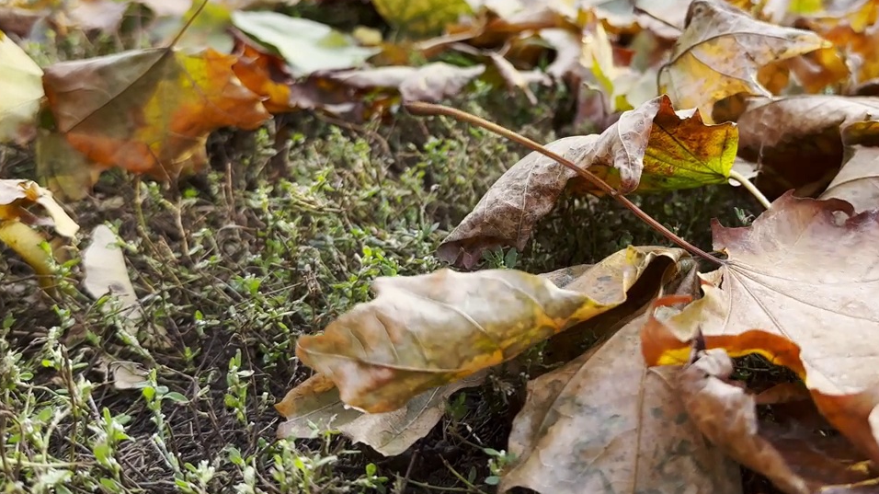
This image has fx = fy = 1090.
Which is nearer to us in this shot, the dry stick at (x=565, y=162) or the decaying leaf at (x=462, y=323)?
A: the dry stick
B: the decaying leaf
Answer: B
